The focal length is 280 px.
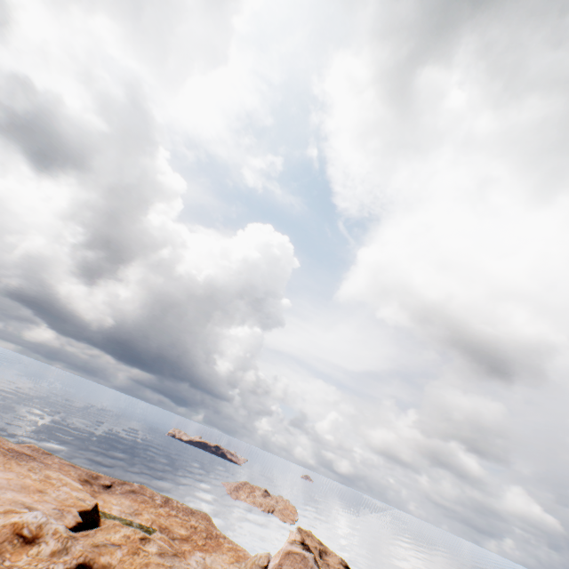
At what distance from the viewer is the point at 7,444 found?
30.0 metres

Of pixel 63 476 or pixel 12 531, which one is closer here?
pixel 12 531

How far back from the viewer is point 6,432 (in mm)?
66312

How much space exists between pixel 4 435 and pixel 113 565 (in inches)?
2767

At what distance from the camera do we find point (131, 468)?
3091 inches

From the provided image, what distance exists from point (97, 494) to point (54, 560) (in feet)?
71.5

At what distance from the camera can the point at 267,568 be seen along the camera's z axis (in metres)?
34.9

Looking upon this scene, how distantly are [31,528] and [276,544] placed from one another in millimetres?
69374

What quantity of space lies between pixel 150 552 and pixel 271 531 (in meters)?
70.6

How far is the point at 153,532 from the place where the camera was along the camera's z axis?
34.1m

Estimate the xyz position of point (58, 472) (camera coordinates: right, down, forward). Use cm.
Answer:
(-2487, 2066, 3127)

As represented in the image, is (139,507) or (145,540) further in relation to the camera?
(139,507)

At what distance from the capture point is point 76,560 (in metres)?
17.9

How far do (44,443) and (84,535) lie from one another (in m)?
67.3

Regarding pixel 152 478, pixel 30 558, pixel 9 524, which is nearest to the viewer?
pixel 30 558

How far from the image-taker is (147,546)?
888 inches

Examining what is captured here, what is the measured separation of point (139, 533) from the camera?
76.5ft

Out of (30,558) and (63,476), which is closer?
(30,558)

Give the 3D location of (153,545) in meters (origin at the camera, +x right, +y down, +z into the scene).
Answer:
(-10.66, 21.21, 23.12)

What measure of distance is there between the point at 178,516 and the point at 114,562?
83.1ft

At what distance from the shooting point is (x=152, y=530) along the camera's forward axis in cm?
3428

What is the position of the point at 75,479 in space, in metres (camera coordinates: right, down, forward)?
(-24.08, 22.44, 32.72)

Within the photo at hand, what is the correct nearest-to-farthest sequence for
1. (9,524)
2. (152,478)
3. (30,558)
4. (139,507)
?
(30,558) < (9,524) < (139,507) < (152,478)
